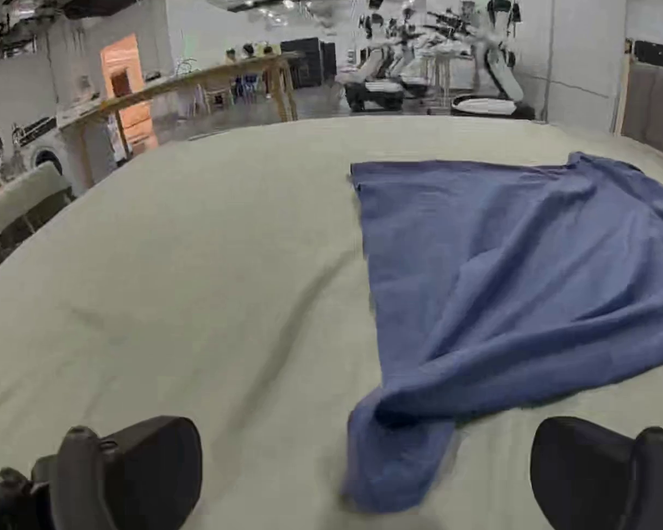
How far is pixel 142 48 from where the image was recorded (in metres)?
4.839

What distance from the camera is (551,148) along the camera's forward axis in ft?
2.014

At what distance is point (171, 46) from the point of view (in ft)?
16.207

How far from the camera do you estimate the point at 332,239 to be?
34.0cm

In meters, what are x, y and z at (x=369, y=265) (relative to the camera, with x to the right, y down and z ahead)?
(0.036, 0.001, 0.291)

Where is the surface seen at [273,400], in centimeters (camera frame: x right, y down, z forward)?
(-4.0, 8.9, 19.1)

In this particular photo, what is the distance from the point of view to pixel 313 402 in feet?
0.610

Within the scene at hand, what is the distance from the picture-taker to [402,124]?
2.777ft

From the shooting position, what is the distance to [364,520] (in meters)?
0.123

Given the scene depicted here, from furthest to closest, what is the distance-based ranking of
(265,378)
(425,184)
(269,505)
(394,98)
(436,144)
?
(394,98) > (436,144) > (425,184) > (265,378) > (269,505)

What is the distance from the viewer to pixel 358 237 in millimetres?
338

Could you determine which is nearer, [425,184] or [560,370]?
[560,370]

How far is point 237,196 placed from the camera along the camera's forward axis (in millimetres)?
489

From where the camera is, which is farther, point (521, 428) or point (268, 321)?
point (268, 321)

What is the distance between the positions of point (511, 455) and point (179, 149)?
3.832 ft

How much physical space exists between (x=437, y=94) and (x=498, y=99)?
90.49 inches

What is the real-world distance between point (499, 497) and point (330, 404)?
0.116 m

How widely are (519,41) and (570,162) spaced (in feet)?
12.732

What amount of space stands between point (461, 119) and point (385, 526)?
107.7 cm

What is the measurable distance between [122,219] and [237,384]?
48.3 cm

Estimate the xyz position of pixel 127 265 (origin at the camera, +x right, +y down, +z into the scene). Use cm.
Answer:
(-27.2, -0.1, 35.9)

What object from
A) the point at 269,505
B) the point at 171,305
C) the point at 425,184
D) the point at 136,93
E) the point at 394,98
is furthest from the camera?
the point at 394,98

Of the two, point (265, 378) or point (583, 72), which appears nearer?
point (265, 378)
